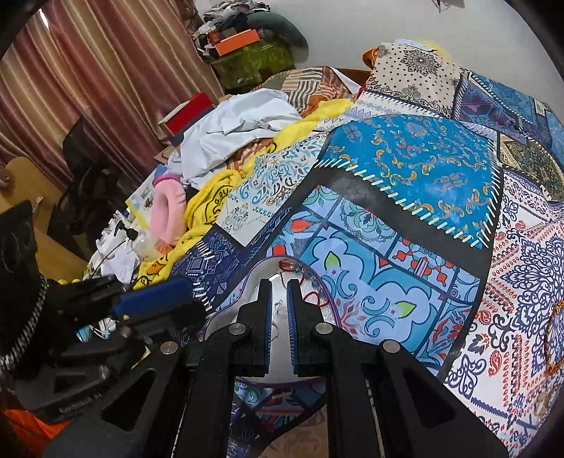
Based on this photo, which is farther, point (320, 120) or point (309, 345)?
point (320, 120)

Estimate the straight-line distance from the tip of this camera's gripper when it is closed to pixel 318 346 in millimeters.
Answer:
60

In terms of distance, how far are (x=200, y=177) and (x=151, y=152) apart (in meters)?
1.11

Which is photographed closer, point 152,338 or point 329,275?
point 152,338

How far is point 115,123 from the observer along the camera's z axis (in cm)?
107.0

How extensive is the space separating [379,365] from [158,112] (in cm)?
177.5

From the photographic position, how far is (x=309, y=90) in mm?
763

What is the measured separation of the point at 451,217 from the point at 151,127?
1733 millimetres

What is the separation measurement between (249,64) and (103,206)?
1.24 metres

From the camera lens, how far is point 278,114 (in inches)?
24.78

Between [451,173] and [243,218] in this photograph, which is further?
[243,218]

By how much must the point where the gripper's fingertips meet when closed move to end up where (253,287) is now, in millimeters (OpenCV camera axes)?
(-17, 4, 30)

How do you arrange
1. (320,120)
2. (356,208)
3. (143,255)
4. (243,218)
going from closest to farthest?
(356,208) < (243,218) < (320,120) < (143,255)

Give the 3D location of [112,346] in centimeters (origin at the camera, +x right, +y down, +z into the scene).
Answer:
(-8.4, 5.9, 7.8)

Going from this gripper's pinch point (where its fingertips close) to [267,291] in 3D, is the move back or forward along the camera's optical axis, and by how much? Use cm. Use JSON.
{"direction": "back", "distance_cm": 2.3}

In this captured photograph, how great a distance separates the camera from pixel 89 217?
0.88 meters

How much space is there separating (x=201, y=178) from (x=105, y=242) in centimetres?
51.1

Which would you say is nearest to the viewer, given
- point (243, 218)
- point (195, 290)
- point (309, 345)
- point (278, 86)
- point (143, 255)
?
point (309, 345)

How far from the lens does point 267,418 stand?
0.12 m

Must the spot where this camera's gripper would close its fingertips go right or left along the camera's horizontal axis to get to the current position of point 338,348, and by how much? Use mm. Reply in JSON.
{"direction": "right", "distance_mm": 21}

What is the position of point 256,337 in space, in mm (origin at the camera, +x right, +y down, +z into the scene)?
(-7, 39, 75)

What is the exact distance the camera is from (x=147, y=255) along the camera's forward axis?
0.47 meters

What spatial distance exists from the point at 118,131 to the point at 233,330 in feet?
5.50

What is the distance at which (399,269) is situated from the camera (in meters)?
0.16

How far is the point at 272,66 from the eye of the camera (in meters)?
1.18

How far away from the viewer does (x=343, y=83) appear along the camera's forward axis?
712 millimetres

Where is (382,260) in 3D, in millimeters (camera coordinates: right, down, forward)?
(92, 23, 168)
